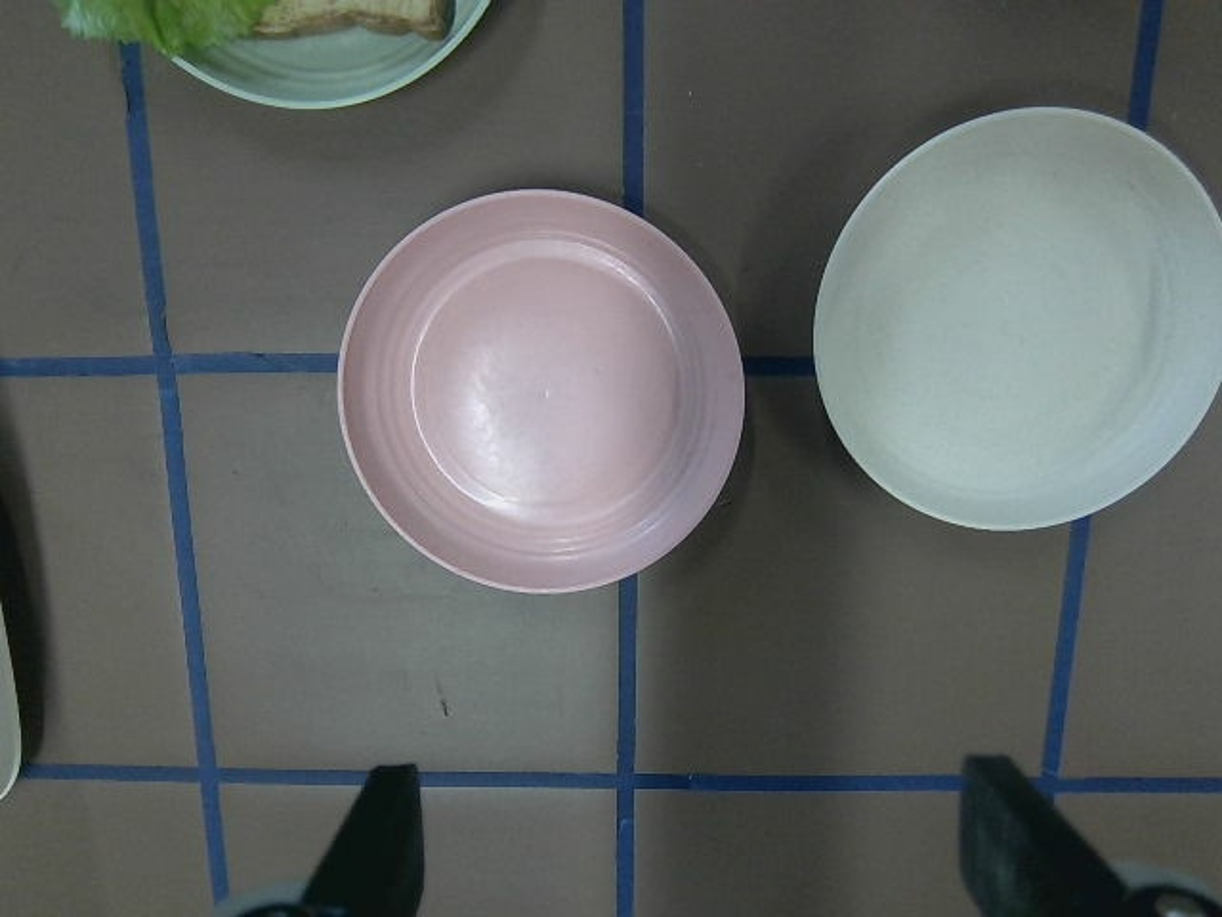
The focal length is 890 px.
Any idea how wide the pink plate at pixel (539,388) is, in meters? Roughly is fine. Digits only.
0.20

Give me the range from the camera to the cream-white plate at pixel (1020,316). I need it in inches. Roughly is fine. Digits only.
17

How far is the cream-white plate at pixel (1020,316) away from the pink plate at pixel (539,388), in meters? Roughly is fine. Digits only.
0.24

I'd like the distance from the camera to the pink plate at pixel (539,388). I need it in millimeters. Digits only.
458

